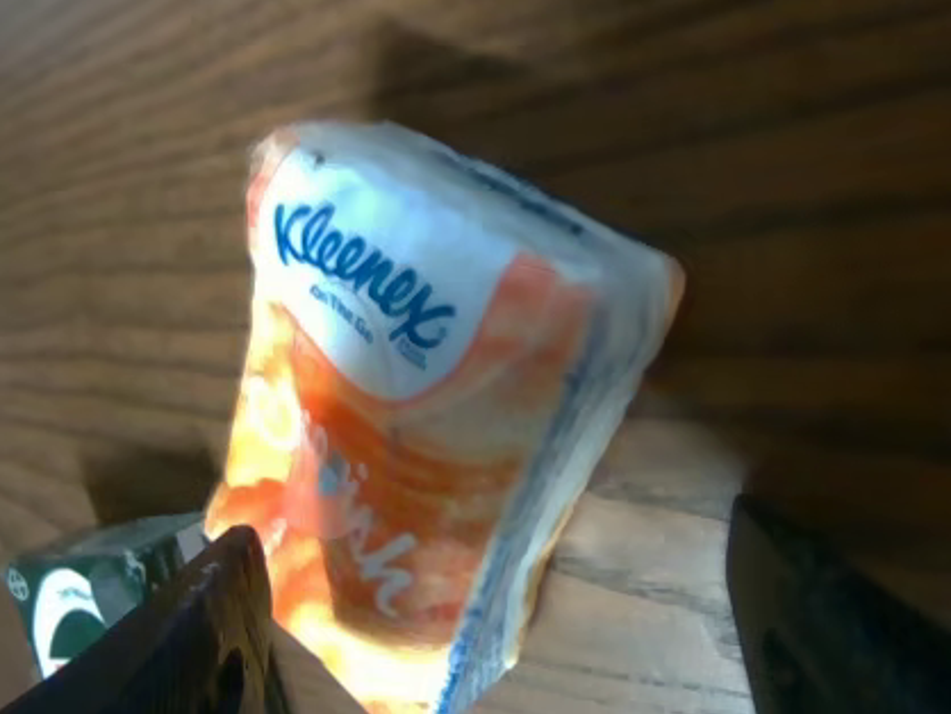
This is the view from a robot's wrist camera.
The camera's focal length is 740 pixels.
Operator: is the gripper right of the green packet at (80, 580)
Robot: Yes
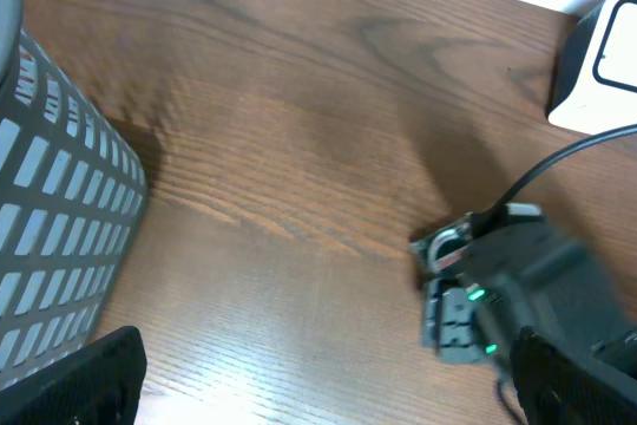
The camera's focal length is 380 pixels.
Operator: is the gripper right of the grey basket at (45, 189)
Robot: Yes
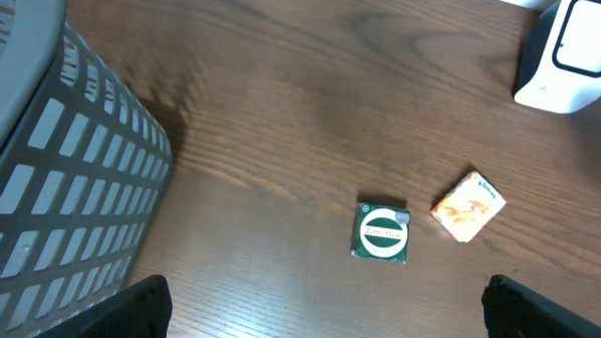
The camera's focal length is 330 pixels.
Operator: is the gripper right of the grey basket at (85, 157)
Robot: Yes
